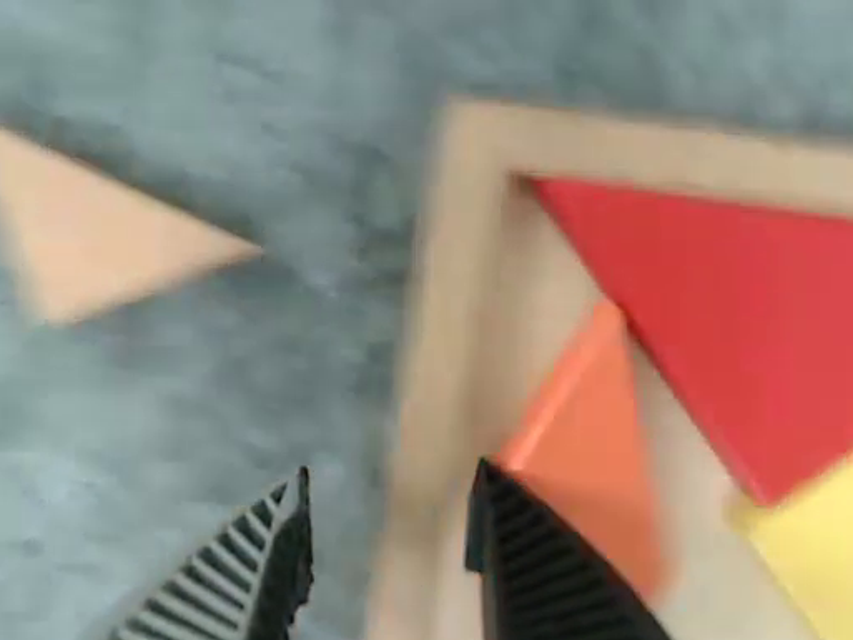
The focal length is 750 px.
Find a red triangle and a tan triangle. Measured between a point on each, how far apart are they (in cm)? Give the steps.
Red triangle: pixel (780, 320), depth: about 12.0 cm
Tan triangle: pixel (97, 245), depth: about 11.4 cm
Offset in the image plane: about 10.7 cm
Depth offset = 12.0 - 11.4 = 0.6 cm
Straight-line distance = sqrt(offset in the image plane^2 + depth offset^2) = sqrt(10.7^2 + 0.6^2) = 10.7 cm
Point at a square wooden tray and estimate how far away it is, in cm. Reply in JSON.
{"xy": [502, 290], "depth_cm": 12.5}
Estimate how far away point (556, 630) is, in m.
0.090
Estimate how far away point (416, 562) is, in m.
0.127
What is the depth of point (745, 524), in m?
0.131
